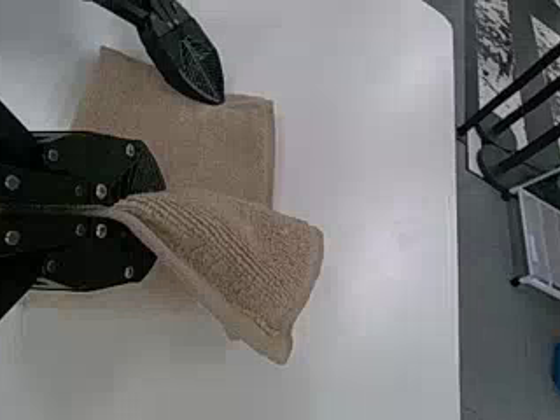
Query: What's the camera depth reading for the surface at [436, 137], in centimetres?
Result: 53
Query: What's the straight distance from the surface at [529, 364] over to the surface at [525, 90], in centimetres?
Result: 213
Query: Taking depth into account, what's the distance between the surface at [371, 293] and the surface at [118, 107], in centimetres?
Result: 29
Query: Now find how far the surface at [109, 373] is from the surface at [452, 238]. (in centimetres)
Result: 38
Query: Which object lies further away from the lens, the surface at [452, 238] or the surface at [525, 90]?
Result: surface at [525, 90]
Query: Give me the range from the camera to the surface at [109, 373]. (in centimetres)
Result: 26
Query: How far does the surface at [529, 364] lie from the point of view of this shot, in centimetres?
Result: 151
